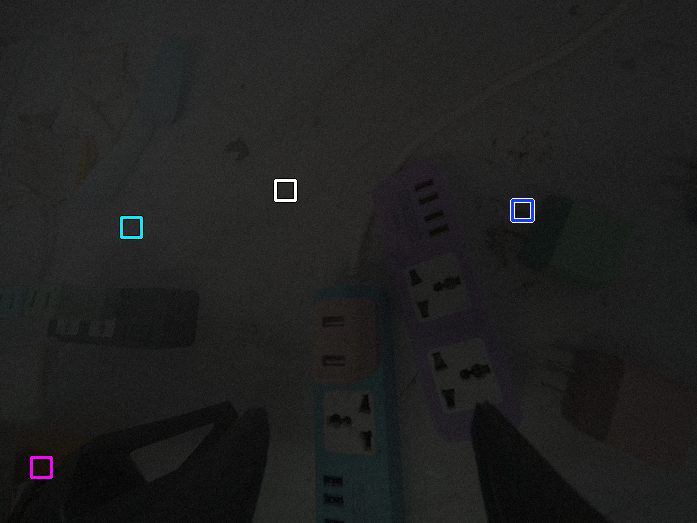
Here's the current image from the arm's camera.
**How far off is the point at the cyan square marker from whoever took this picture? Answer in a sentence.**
From where the picture was taken, the point at the cyan square marker is about 0.342 m away.

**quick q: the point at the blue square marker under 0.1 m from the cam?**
Nope.

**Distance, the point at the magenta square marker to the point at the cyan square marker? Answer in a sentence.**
A straight line from the point at the magenta square marker to the point at the cyan square marker would be 0.217 m long.

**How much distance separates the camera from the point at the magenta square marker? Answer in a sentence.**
The camera's distance to the point at the magenta square marker comes out to 0.284 m.

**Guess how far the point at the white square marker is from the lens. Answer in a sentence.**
The camera depth at the point at the white square marker is 0.273 m.

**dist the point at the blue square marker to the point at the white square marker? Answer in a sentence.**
A string stretched from the point at the blue square marker to the point at the white square marker would measure 0.196 m.

